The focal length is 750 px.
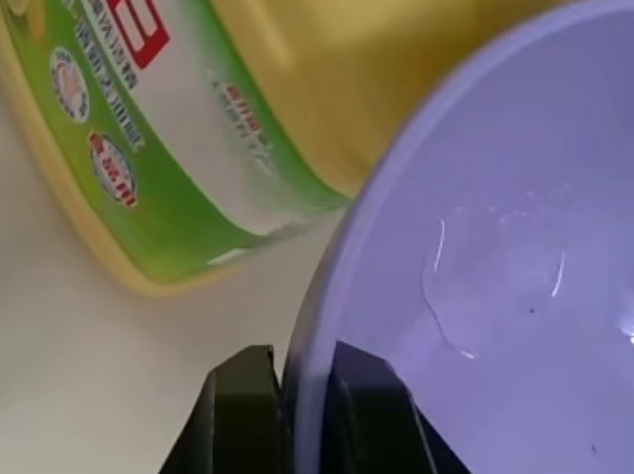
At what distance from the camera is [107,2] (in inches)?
6.61

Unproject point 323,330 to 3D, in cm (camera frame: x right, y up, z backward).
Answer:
(0.1, -1.0, -7.9)

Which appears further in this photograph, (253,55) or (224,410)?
(253,55)

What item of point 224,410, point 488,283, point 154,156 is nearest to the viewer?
point 224,410

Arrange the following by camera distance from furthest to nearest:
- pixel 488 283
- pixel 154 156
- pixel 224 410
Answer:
pixel 154 156, pixel 488 283, pixel 224 410

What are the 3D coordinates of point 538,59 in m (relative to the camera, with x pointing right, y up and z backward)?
(0.029, 0.023, -0.103)

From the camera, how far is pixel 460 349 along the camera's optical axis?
13.2cm

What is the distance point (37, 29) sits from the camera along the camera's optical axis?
19.9cm

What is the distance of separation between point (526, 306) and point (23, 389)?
0.168 metres

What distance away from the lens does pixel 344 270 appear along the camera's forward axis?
0.265 ft

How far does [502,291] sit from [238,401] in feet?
0.243

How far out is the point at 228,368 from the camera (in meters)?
0.078

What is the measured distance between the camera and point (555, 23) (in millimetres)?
98

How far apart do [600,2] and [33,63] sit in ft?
0.526

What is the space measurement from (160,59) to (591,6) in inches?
3.71

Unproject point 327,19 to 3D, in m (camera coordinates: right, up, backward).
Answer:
(0.002, 0.040, -0.141)

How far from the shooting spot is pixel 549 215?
0.135 meters

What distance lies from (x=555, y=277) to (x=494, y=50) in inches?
2.32

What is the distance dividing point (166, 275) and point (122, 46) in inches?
3.28

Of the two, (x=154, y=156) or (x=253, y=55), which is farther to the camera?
(x=154, y=156)

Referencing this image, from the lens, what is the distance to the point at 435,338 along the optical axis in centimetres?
12.8

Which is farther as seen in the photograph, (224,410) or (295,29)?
(295,29)

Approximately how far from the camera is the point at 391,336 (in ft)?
0.397
